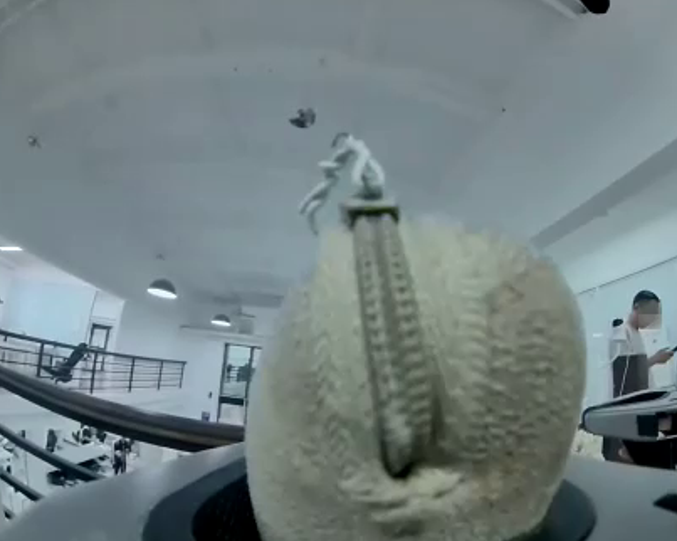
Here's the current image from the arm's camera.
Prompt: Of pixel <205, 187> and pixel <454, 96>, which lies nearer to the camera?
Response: pixel <454, 96>

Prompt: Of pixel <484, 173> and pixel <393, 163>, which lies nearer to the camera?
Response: pixel <484, 173>

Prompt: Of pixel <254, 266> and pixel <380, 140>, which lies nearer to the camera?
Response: pixel <380, 140>

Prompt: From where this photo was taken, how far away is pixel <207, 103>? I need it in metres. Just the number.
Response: 2.24

